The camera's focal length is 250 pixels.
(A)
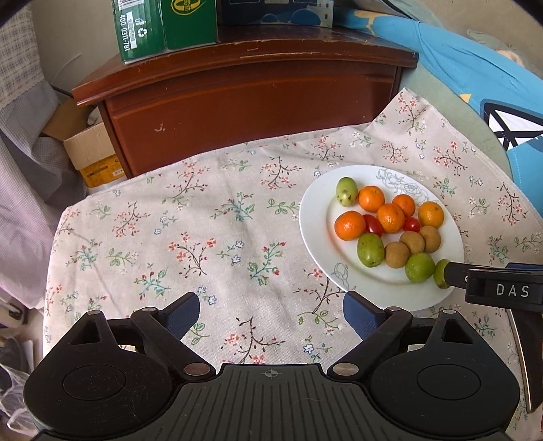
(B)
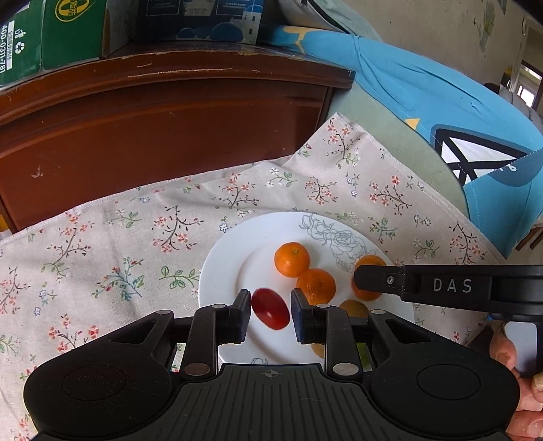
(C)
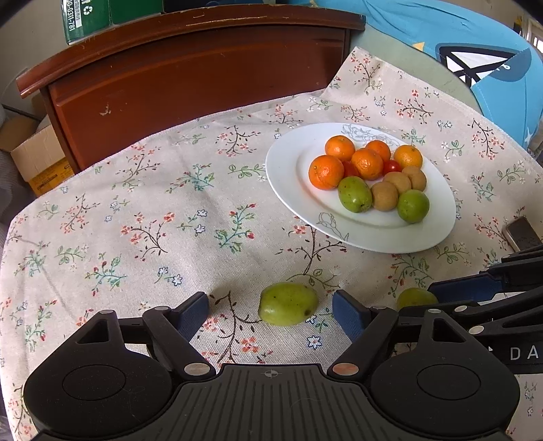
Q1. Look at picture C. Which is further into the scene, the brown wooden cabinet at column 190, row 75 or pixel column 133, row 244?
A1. brown wooden cabinet at column 190, row 75

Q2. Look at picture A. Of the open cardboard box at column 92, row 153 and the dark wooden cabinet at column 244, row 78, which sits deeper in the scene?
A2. open cardboard box

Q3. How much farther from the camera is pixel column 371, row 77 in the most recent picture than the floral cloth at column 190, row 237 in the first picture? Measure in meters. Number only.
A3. 0.052

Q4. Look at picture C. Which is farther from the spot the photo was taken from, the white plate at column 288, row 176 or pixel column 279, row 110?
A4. pixel column 279, row 110

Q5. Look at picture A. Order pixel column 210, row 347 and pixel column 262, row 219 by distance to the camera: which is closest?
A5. pixel column 210, row 347

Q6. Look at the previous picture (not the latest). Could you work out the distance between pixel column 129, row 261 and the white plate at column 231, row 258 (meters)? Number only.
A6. 0.098

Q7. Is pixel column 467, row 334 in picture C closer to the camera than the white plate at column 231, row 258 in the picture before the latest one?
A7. Yep

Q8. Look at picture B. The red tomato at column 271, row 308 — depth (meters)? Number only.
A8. 0.141

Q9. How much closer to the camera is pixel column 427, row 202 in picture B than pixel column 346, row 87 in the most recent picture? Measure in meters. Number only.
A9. 0.096

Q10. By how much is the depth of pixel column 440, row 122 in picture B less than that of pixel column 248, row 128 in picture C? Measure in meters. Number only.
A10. 0.077

